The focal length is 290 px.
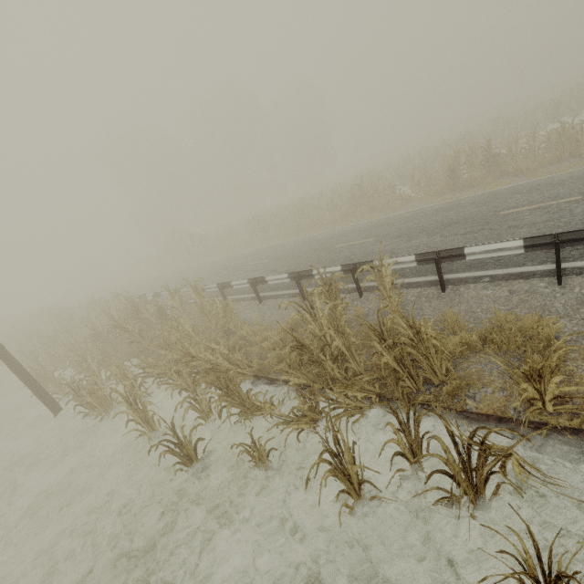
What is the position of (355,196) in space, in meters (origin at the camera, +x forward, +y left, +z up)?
(18.38, -3.99, 6.00)

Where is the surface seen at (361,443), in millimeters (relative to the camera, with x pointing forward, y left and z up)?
(4926, -1178, -2548)

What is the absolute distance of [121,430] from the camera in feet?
26.8

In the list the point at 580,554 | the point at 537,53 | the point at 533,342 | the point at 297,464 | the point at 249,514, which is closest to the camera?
the point at 580,554

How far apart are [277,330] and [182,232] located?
93.4 ft

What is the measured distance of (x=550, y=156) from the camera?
1234 cm

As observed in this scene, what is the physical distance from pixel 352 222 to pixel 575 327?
12.8 meters

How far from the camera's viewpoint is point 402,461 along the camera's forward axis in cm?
442

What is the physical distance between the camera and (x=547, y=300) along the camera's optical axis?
521 cm

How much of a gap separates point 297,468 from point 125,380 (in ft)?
17.9

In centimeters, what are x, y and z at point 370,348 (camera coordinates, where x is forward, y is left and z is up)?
(596, -161, -114)

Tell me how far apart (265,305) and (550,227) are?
815 cm

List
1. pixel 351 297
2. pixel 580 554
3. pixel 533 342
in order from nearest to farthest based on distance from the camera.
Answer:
pixel 580 554 < pixel 533 342 < pixel 351 297

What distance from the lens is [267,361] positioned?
22.3 feet

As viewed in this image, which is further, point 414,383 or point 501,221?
point 501,221

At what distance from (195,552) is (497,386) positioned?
5.15m

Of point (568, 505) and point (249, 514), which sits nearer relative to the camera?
point (568, 505)

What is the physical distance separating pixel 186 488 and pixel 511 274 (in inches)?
308

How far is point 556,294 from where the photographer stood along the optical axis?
5.27 meters

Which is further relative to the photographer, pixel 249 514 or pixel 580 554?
pixel 249 514
